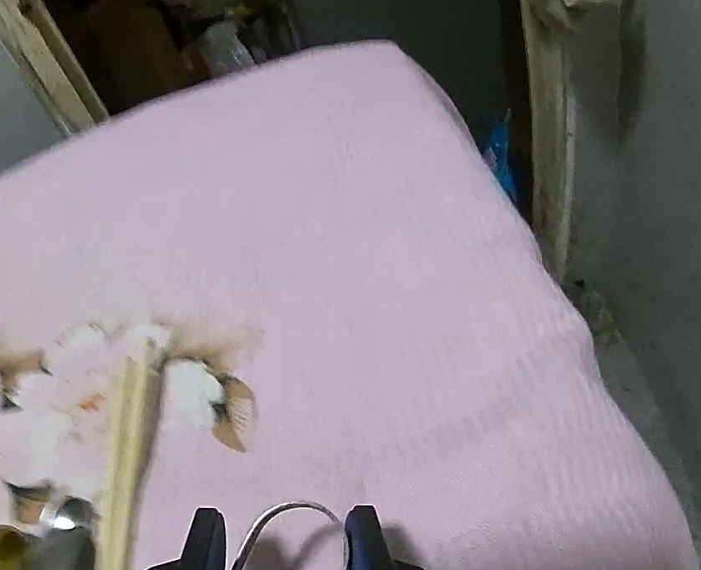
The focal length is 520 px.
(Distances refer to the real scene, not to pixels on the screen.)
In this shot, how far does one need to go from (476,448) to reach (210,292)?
0.132 metres

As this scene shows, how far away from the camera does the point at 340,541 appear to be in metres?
0.130

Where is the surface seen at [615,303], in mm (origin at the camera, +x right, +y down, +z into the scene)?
(562, 14, 995)

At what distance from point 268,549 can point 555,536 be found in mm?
82

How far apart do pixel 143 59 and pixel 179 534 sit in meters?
1.532

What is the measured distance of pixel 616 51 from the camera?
696 mm

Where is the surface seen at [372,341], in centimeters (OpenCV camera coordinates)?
(0.8, 2.0, 18.3)

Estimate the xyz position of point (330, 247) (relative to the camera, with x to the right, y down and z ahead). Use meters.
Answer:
(-0.008, -0.016, 0.223)

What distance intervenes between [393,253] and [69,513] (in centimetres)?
16.0

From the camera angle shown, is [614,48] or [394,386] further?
[614,48]

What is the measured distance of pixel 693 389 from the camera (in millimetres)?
727

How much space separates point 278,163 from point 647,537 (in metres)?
0.247

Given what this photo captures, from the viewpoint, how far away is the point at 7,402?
194 mm

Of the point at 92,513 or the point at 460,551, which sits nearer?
the point at 460,551

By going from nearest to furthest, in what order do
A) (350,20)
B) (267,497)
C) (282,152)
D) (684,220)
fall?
(267,497)
(282,152)
(684,220)
(350,20)

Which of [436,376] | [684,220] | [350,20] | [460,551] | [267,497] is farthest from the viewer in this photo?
[350,20]

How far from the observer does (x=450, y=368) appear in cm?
16.8

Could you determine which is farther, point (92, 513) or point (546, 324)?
point (546, 324)

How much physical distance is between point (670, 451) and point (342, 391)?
917mm

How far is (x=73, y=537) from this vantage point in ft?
0.440

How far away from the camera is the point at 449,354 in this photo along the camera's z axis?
172 millimetres

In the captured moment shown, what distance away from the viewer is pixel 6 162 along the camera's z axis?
660mm

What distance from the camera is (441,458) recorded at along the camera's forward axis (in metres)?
0.144
